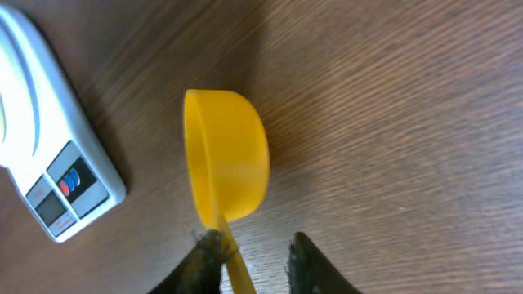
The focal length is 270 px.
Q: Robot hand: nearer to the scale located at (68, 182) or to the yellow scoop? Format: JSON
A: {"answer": "yellow scoop"}
